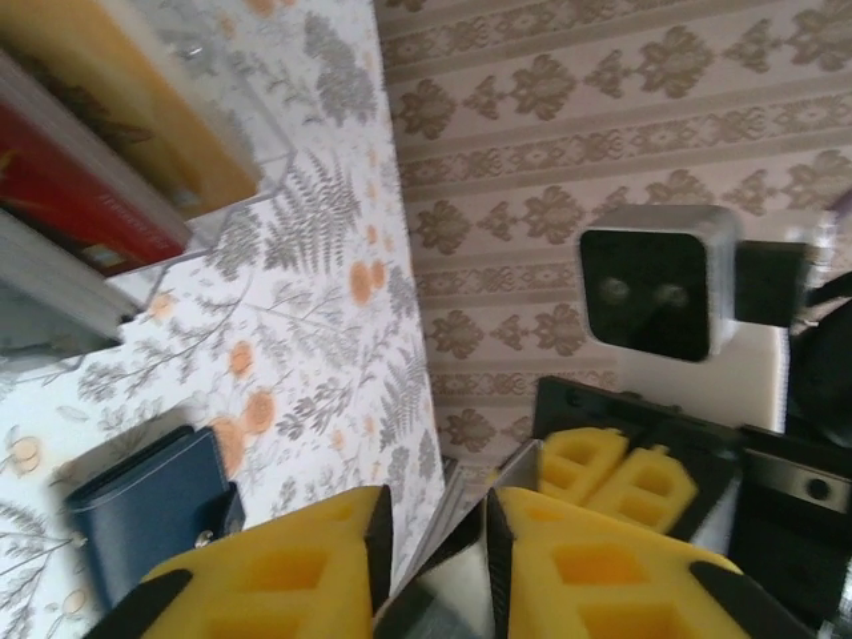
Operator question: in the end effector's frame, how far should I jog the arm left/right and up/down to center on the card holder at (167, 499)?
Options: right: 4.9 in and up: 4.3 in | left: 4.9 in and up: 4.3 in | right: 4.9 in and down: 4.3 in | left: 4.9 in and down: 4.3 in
left: 4.9 in and down: 4.3 in

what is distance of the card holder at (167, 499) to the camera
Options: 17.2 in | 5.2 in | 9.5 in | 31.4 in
9.5 in

